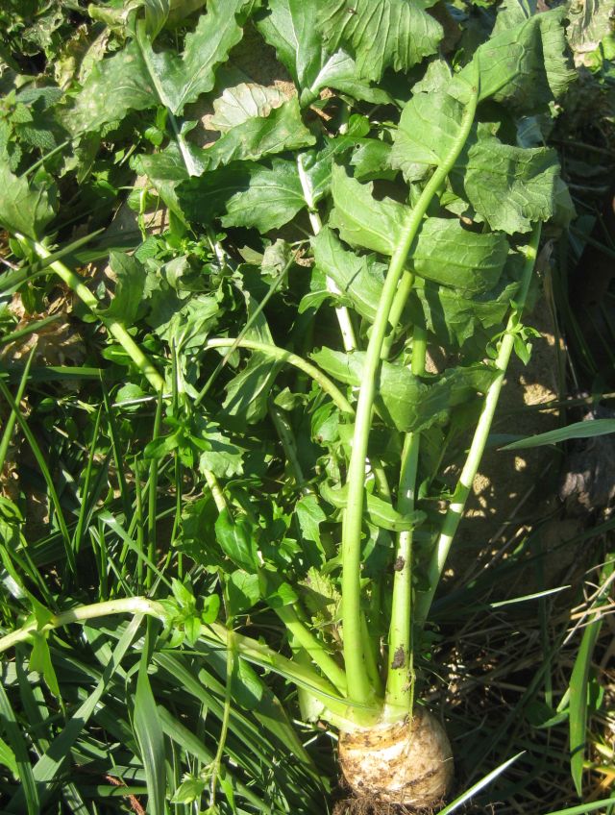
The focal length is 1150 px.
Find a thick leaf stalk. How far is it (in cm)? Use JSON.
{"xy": [366, 417], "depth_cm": 67.6}
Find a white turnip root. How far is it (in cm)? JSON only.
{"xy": [399, 761], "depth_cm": 71.5}
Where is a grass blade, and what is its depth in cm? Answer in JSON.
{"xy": [580, 703], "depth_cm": 74.9}
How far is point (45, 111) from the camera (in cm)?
75.2
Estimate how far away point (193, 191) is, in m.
0.74
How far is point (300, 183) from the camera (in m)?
0.76
